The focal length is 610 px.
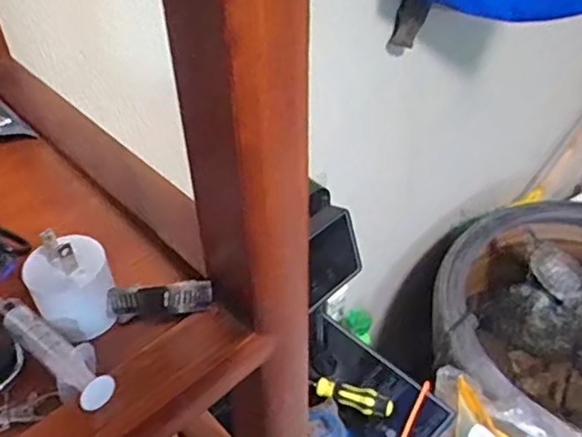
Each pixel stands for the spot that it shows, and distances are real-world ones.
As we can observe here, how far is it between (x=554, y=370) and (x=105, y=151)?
111.4 cm

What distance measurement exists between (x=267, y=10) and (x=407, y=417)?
2.753ft

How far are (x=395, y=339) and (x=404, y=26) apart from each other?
690 mm

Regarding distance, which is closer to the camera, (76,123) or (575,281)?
(76,123)

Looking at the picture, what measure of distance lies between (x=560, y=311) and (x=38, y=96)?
1.146m

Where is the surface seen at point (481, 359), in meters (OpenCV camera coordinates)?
(0.332, 0.245, 1.070)

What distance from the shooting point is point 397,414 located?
0.910 m

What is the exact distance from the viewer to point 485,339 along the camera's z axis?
1298 millimetres

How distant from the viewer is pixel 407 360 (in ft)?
4.269

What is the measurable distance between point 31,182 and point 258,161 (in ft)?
0.715

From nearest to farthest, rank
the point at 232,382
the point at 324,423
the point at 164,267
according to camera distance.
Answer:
the point at 232,382 < the point at 164,267 < the point at 324,423

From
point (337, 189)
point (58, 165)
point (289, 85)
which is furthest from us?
point (337, 189)

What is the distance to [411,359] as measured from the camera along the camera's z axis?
1.302 meters

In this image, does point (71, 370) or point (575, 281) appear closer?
point (71, 370)

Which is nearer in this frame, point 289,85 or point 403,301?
point 289,85

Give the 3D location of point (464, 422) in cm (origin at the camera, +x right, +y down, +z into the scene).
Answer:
(27.8, 32.6, 98.0)

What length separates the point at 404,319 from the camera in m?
1.329

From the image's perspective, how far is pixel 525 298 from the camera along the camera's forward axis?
126.6cm

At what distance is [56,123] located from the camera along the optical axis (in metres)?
0.385

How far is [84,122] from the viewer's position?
389 mm

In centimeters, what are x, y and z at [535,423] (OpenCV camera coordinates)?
(37.9, 31.8, 95.2)

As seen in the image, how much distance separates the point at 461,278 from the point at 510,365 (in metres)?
0.222

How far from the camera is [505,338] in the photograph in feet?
4.137
